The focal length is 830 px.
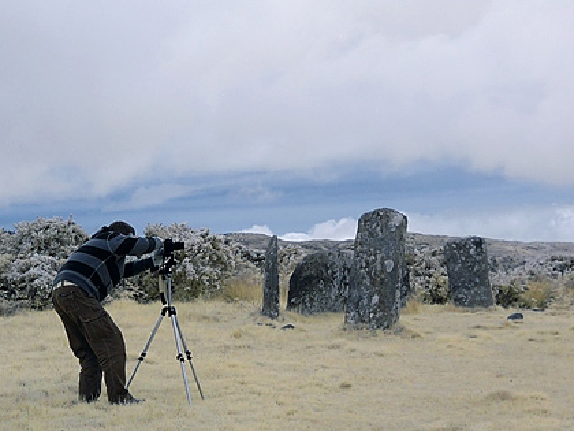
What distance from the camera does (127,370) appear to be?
35.2 ft

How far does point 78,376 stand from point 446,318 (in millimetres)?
9678

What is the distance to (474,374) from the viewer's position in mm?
10787

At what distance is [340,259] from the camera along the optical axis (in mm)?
18258

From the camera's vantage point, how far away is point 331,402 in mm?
8873

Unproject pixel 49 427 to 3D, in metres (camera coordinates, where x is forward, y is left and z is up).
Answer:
(7.38, 2.10, -1.87)

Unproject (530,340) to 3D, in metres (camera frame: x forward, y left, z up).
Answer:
(13.85, -4.03, -2.05)

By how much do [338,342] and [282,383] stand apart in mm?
3544

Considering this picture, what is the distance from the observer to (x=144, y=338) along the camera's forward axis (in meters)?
13.7

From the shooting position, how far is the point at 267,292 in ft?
54.3

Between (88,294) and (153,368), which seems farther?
(153,368)

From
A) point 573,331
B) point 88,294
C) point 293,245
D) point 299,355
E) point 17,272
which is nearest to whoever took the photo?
point 88,294

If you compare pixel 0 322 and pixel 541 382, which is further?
pixel 0 322

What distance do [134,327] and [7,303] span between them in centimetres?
456

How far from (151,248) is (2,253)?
49.9 feet

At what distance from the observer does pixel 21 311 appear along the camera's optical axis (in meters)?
17.7

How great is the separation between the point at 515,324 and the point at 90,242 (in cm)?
999

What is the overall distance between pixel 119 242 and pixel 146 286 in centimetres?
1244

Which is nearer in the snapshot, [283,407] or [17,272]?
[283,407]

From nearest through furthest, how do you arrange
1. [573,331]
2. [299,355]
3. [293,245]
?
[299,355] < [573,331] < [293,245]

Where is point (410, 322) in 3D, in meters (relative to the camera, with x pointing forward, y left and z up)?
(16.73, -2.47, -2.13)

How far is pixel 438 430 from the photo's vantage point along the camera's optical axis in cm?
767

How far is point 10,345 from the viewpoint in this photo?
12926mm
